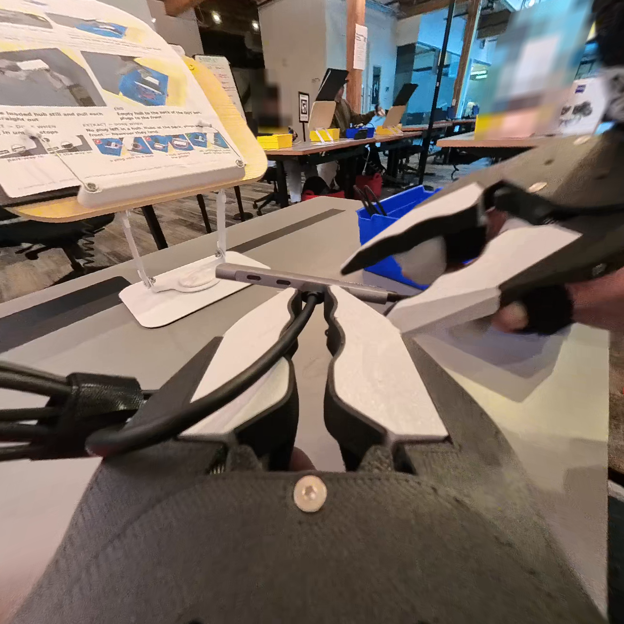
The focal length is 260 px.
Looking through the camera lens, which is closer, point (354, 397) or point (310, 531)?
point (310, 531)

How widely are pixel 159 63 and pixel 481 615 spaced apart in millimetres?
596

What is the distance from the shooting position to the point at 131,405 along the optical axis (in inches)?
3.88

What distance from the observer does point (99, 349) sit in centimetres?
33.7

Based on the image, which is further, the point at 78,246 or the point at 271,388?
the point at 78,246

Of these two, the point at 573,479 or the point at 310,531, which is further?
the point at 573,479

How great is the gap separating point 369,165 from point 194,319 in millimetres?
3503

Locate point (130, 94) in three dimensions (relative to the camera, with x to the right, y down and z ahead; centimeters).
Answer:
(-24.5, -29.5, 35.4)

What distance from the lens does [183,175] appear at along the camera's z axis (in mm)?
336

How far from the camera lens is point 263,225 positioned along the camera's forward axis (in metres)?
0.711

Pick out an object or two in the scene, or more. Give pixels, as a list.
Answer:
- black usb-c cable [297,324]

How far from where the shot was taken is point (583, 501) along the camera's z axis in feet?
0.583

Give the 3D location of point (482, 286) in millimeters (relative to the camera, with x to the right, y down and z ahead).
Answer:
(78, -12, 120)

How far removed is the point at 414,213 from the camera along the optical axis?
0.180 m

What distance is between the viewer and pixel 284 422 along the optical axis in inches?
2.80

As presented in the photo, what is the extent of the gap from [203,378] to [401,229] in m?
0.153

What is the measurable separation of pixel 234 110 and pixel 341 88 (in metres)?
2.672

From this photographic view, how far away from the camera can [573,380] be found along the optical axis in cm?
25.6
